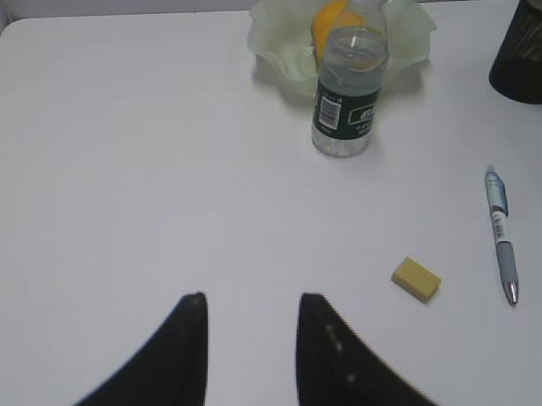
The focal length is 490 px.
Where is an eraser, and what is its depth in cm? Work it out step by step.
Position in the image: (415, 279)
Opposite edges: (408, 292), (424, 268)
Span in pixels = √((424 - 408)² + (292 - 268)²) = 29 px
True span ≈ 2.3 cm
Distance = focal length · true span / span in pixels = 490 · 2.3 / 29 = 38.9 cm
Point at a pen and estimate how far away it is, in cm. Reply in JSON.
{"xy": [500, 236], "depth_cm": 41.2}
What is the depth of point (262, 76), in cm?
58.4
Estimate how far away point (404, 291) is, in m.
0.39
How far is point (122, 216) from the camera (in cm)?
44.9
